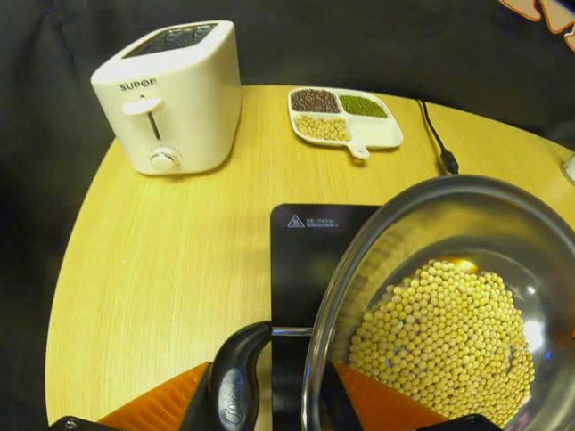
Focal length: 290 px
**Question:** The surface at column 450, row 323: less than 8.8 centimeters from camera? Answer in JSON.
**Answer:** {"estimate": false}

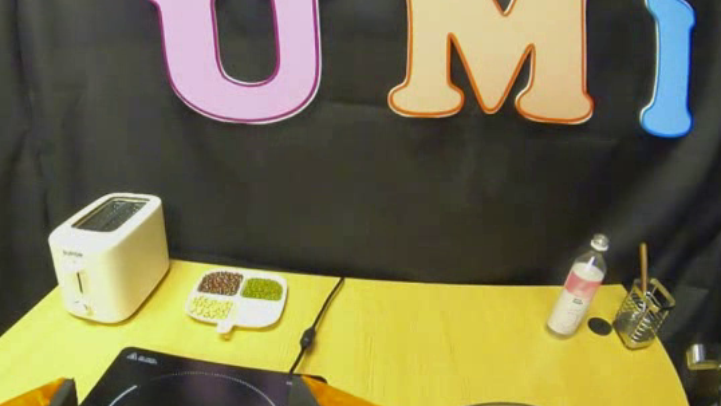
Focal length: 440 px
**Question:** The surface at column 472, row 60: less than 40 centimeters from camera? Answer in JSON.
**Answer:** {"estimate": false}

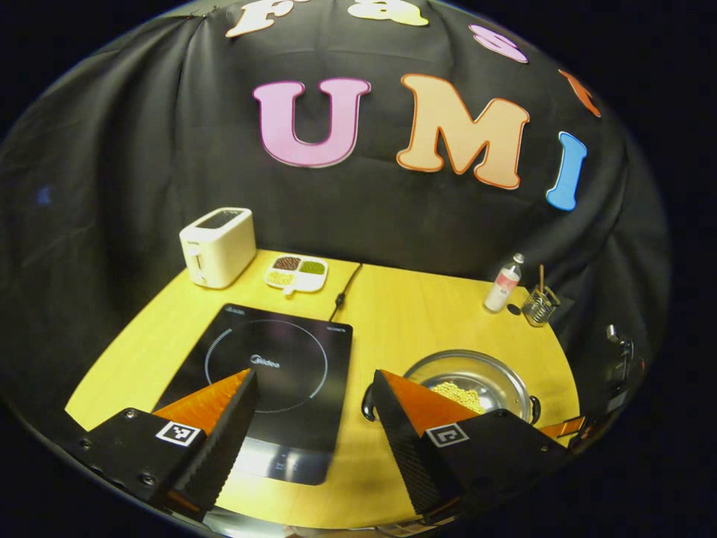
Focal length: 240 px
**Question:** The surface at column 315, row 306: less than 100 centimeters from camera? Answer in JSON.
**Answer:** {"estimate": true}

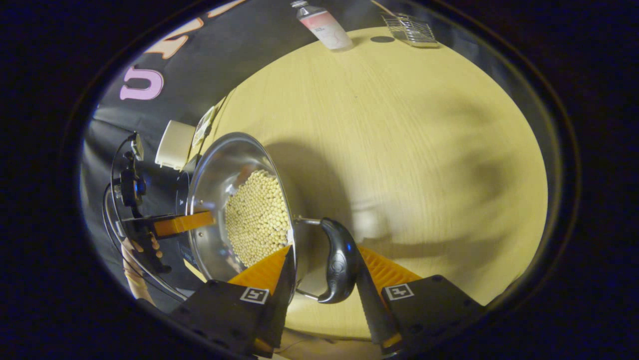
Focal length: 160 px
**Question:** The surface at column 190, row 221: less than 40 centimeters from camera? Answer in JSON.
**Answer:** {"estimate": true}

